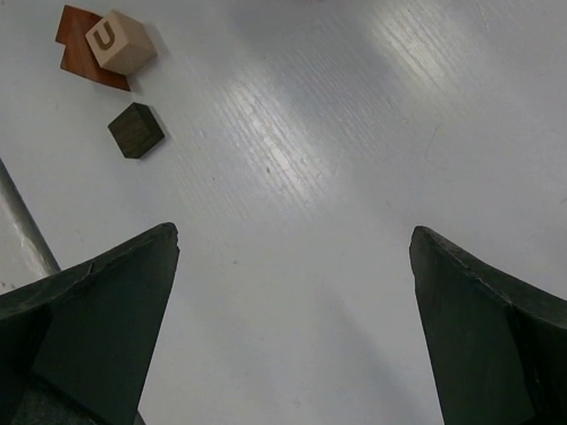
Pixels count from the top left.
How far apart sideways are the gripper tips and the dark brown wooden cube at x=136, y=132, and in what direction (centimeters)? 11.9 centimeters left, roughly.
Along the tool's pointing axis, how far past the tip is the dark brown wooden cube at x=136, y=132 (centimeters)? 14.7 centimeters from the fingertips.
